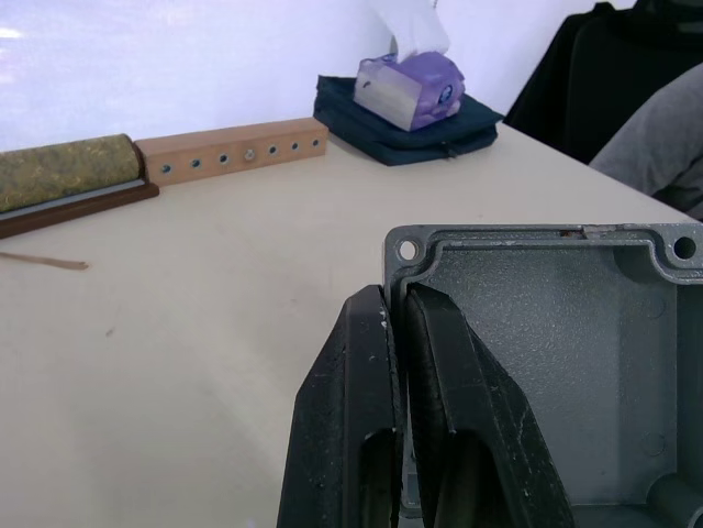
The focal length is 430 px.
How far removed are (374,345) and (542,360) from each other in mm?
58

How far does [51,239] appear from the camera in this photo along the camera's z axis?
0.330 m

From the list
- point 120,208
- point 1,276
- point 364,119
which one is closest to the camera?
point 1,276

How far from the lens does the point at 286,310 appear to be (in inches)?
11.81

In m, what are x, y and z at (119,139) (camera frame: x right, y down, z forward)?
(-0.217, -0.116, 0.399)

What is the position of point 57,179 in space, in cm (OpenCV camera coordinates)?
(-24.8, -7.1, 36.0)

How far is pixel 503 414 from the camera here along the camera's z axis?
0.062m

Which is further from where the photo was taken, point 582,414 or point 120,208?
point 120,208

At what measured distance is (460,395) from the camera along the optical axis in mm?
62

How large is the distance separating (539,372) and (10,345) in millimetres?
277

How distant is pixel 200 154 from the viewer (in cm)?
43.5

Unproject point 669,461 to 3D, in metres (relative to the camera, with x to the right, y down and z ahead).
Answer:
(0.079, 0.049, 0.107)

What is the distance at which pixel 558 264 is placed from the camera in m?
0.104

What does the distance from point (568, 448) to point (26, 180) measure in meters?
0.412

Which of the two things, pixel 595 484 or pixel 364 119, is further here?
pixel 364 119

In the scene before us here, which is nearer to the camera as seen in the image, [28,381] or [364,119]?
[28,381]

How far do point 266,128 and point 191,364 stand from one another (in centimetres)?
31.3

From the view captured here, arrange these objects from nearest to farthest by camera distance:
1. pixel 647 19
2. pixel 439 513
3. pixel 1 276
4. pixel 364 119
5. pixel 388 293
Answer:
pixel 439 513, pixel 388 293, pixel 1 276, pixel 364 119, pixel 647 19

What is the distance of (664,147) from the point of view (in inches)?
28.98

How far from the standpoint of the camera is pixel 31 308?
0.880 ft

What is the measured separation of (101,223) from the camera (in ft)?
1.173

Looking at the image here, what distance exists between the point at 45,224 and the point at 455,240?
0.368 meters

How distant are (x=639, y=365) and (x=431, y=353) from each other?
0.072 meters
